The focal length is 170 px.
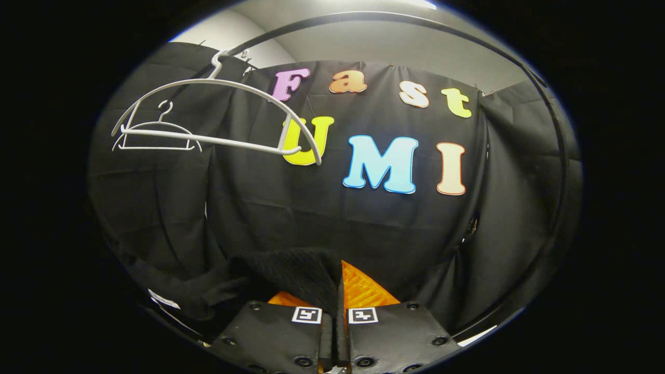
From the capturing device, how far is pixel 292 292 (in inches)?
3.28

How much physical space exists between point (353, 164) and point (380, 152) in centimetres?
14.9

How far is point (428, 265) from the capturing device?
0.69m

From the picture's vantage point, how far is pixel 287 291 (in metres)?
0.09

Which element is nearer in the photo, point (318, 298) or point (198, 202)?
point (318, 298)

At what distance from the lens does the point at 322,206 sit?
804 millimetres

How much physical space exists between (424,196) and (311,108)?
0.82 m

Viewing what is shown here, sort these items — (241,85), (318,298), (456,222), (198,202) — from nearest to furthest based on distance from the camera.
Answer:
(318,298), (241,85), (456,222), (198,202)

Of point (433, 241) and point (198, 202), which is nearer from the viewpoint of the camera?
point (433, 241)

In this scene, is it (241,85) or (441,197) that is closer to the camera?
(241,85)

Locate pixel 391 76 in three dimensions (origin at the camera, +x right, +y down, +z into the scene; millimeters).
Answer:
(358, -809, 752)

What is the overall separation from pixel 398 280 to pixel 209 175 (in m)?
1.40

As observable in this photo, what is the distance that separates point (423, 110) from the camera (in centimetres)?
71.2

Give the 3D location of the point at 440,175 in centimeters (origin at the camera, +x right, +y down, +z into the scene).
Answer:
(52.1, -8.3, 68.8)

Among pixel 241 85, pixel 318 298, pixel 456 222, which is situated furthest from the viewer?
pixel 456 222

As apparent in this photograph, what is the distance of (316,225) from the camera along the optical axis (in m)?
0.80

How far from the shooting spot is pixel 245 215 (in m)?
0.86

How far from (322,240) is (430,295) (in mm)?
726

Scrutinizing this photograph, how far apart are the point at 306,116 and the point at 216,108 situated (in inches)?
29.79

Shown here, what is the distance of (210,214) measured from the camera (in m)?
0.92

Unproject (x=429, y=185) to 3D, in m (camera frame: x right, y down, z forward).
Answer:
(0.456, -0.028, 0.701)

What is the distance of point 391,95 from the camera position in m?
0.75

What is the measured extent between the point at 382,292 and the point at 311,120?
95.0 centimetres
